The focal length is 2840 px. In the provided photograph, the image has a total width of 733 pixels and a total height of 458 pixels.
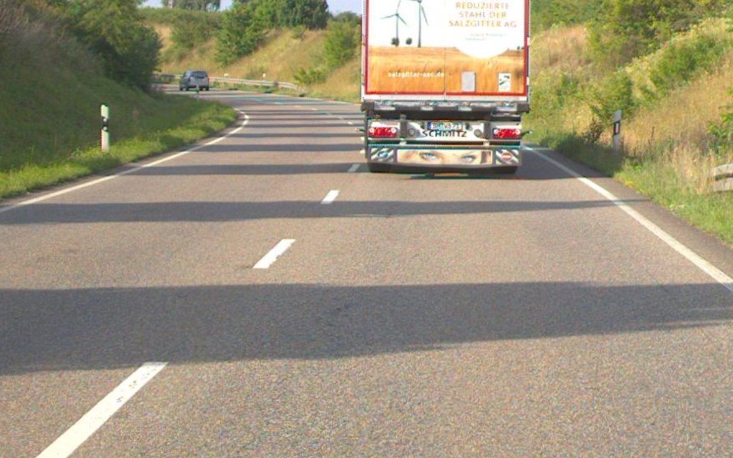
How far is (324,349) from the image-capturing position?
15.7 meters

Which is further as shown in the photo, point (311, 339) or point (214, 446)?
point (311, 339)

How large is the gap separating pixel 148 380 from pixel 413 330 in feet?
10.4

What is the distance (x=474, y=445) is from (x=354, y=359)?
11.8ft

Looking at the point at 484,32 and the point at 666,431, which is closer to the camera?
the point at 666,431

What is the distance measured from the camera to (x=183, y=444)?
1173 cm

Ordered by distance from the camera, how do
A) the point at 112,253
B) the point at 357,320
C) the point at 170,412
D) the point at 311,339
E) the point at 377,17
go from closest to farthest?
the point at 170,412 → the point at 311,339 → the point at 357,320 → the point at 112,253 → the point at 377,17

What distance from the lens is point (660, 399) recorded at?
44.2 feet

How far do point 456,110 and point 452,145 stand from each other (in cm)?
348

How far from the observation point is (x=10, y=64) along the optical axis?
219 feet

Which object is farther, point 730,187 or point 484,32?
point 484,32

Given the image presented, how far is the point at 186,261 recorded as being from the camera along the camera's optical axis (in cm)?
2295

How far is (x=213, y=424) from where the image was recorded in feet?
40.8

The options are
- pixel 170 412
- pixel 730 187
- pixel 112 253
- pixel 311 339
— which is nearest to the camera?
pixel 170 412

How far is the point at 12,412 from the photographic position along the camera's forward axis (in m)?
12.8

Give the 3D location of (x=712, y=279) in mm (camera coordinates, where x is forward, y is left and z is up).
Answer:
(21266, -2595, -375)

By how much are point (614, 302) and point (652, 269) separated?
3416 millimetres

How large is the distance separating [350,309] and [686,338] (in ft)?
9.08

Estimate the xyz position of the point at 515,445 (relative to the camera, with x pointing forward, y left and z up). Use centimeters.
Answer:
(1176, -62, -89)

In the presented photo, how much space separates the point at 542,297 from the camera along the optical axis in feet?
63.7

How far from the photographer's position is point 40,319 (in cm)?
1756

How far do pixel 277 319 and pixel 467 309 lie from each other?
1635 mm

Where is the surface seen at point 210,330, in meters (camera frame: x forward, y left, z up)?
(16.94, 0.92, -0.60)
